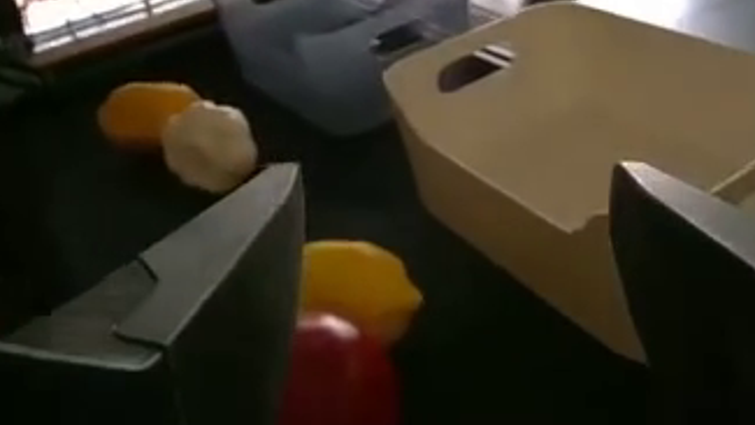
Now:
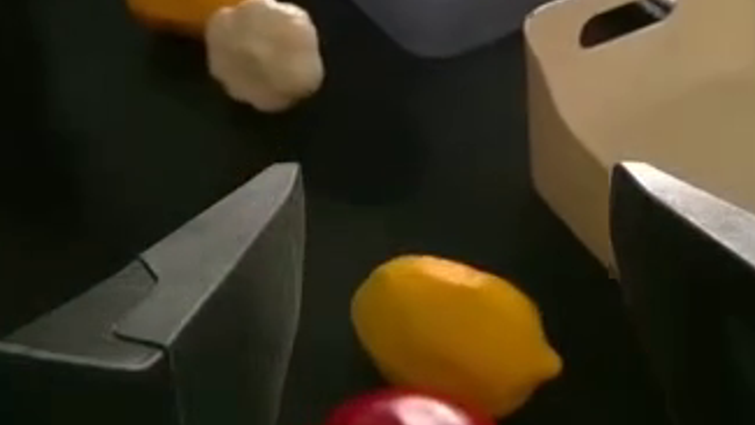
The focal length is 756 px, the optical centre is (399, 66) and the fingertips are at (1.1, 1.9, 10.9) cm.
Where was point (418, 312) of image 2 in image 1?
[321, 273]
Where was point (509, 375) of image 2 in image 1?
[382, 305]
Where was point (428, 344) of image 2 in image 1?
[327, 294]
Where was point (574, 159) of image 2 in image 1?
[445, 173]
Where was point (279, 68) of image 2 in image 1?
[220, 152]
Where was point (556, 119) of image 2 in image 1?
[424, 146]
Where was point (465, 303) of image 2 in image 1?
[350, 259]
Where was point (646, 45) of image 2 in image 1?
[498, 87]
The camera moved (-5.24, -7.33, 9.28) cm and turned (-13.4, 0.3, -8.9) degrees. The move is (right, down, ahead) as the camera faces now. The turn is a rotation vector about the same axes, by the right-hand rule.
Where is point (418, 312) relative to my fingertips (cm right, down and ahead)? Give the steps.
Match in image 1: (321, 273)
Lens distortion: small
Without the rotation = (321, 273) rotated by (13.4, -0.3, 8.9) degrees = (303, 78)
Disparity in y = 78 - 312 = -234 px
Pixels from centre = 78 - 66 = 12 px
Depth = (focal length * move down - pixels from centre * move ahead) / disparity = (756 * (-7.33) - 12 * 9.28) / (-234) = (-5541.48 - 111.36) / (-234) = -5652.84 / (-234) = 24.2 cm
Right of the camera = (x - centre x) * depth / focal length = (418 - 399) * 24.2 / 756 = 0.6 cm
Down from the camera = (y - centre y) * depth / focal length = (312 - 66) * 24.2 / 756 = 7.9 cm
From the fingertips = (right, down, depth) - fingertips = (0.6, 7.9, 24.2) - (1.1, 1.9, 10.9) = (-0.5, 6.0, 13.3) cm
Between the fingers? no
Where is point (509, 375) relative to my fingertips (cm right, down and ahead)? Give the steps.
Match in image 1: (382, 305)
Lens distortion: small
Without the rotation = (382, 305) rotated by (13.4, -0.3, 8.9) degrees = (357, 116)
Disparity in y = 116 - 375 = -259 px
Pixels from centre = 116 - 66 = 50 px
Depth = (focal length * move down - pixels from centre * move ahead) / disparity = (756 * (-7.33) - 50 * 9.28) / (-259) = (-5541.48 - 464) / (-259) = -6005.48 / (-259) = 23.2 cm
Right of the camera = (x - centre x) * depth / focal length = (509 - 399) * 23.2 / 756 = 3.4 cm
Down from the camera = (y - centre y) * depth / focal length = (375 - 66) * 23.2 / 756 = 9.5 cm
From the fingertips = (right, down, depth) - fingertips = (3.4, 9.5, 23.2) - (1.1, 1.9, 10.9) = (2.3, 7.6, 12.3) cm
Between the fingers? no
